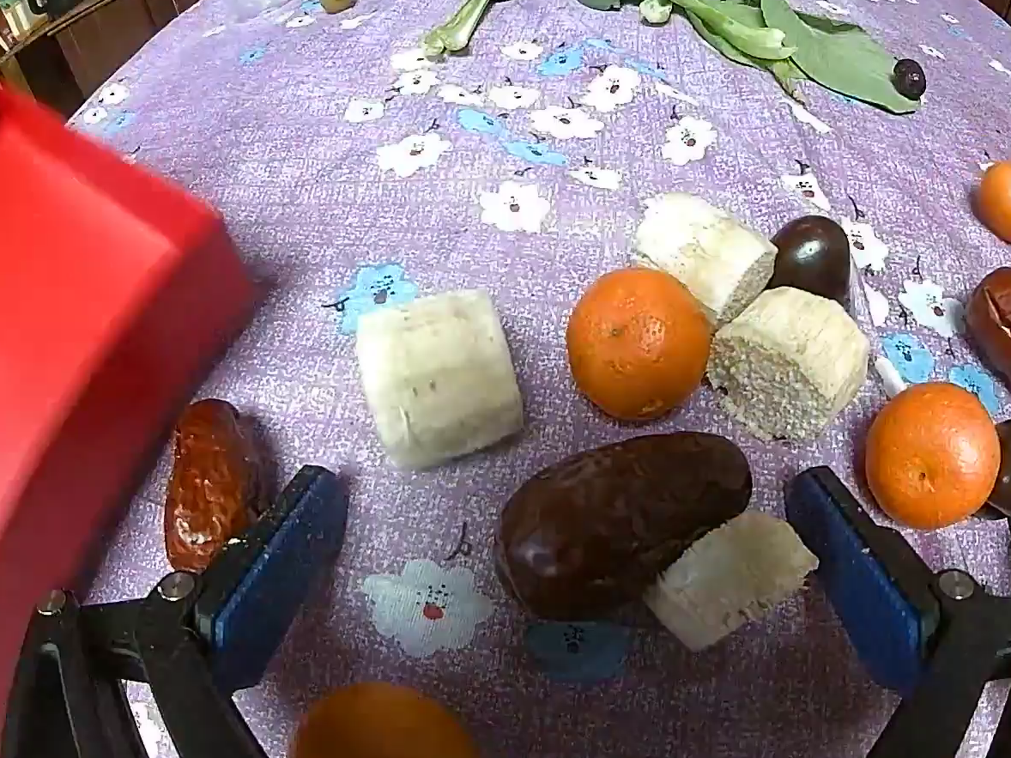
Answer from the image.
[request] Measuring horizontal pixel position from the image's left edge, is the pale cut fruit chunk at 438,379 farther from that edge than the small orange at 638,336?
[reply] No
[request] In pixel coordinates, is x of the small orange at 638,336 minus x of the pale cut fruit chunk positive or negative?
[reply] Positive
